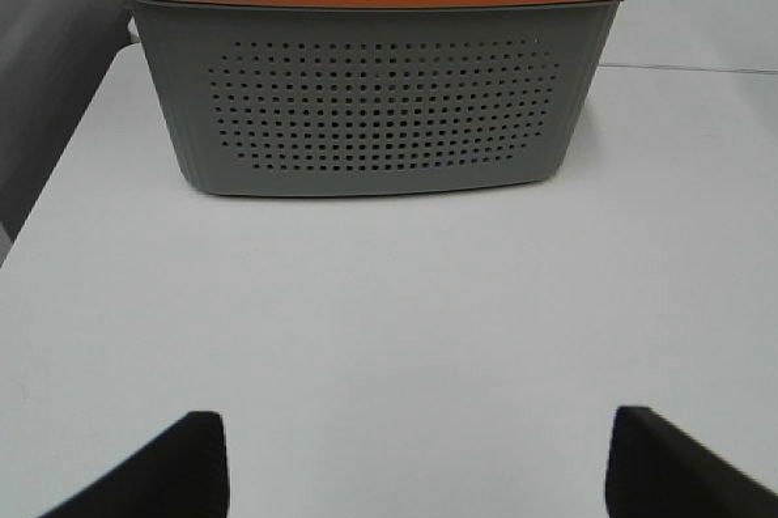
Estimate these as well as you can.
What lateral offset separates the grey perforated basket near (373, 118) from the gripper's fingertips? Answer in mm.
left: 26 millimetres

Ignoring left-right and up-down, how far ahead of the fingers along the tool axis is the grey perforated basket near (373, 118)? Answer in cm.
~39.1 centimetres

